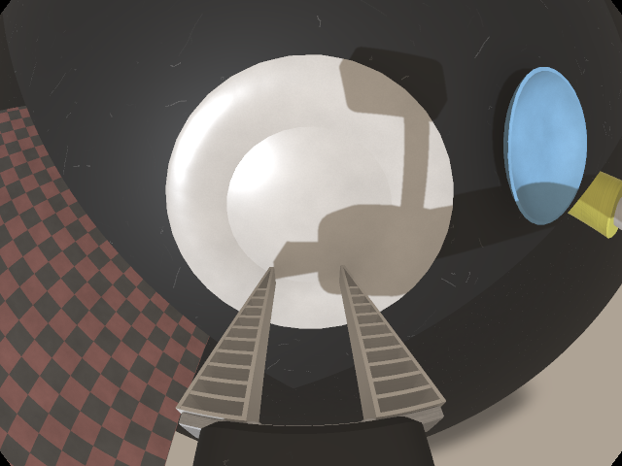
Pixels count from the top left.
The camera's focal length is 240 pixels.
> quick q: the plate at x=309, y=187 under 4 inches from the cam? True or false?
false
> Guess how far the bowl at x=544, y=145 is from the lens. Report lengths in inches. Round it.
5 inches
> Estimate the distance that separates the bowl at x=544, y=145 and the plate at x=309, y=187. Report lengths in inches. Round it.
8 inches
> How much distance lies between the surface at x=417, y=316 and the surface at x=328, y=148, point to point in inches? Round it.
7 inches
